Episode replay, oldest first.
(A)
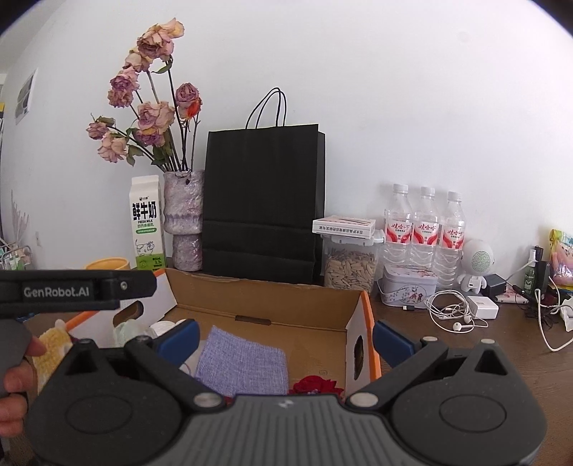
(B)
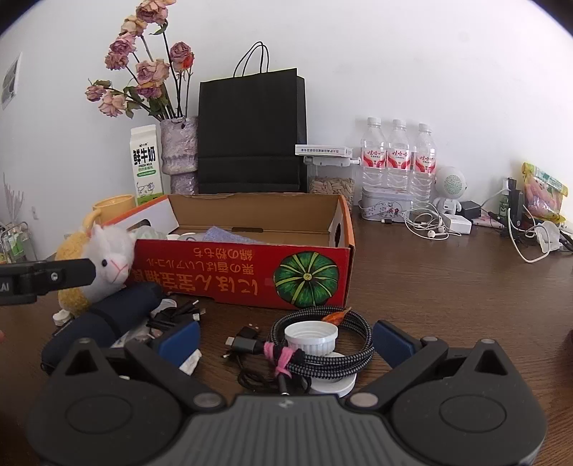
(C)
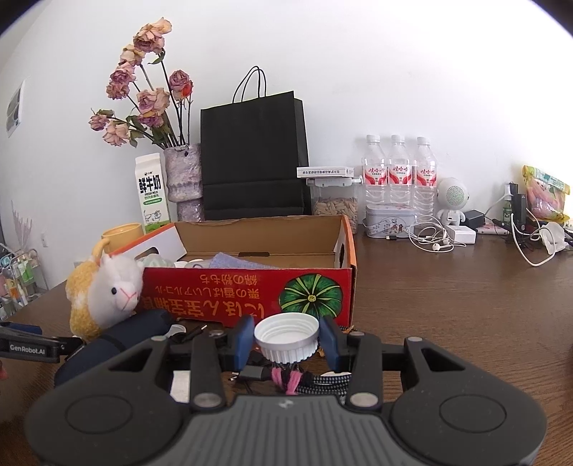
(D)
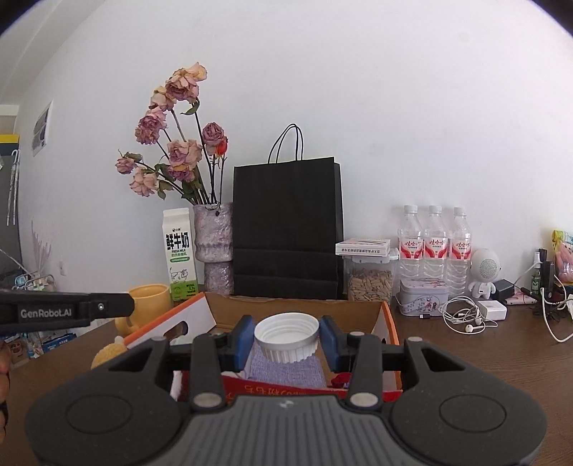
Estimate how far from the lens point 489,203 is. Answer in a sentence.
It's roughly 51.6 cm from the lens.
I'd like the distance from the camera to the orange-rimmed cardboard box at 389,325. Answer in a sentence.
It's roughly 32.9 cm from the lens.
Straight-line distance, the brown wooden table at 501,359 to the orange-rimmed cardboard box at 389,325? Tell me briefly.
Somewhere around 21.7 cm.
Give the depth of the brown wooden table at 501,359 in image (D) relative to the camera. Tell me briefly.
Somewhere near 29.7 cm.
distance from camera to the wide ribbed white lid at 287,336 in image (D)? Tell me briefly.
Depth: 13.0 cm.
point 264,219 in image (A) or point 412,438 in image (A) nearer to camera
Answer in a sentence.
Point 412,438 in image (A) is nearer.
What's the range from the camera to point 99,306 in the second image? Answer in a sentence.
That's 19.3 cm.
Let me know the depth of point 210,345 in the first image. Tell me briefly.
Close to 26.5 cm.
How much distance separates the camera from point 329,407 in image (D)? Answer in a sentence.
Its depth is about 5.3 cm.
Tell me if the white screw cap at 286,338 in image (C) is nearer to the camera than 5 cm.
No.
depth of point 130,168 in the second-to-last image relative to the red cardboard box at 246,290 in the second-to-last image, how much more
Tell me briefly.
Around 54.4 cm deeper.
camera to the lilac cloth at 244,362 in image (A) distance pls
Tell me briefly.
27.5 cm from the camera.
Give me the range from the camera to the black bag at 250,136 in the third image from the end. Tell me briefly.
55.1 cm, roughly.
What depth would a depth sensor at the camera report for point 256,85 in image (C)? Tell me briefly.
About 60.2 cm from the camera.
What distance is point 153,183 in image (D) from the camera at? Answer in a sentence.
It's about 58.4 cm away.
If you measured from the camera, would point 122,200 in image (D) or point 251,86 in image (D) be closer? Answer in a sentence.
It's point 251,86 in image (D).
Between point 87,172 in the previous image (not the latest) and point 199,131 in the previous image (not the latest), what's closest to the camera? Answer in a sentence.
Point 199,131 in the previous image (not the latest) is closest.
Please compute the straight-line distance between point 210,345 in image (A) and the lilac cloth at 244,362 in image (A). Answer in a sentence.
My estimate is 4.1 cm.
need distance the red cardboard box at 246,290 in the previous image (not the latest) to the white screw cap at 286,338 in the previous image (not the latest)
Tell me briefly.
Just about 13.4 cm.
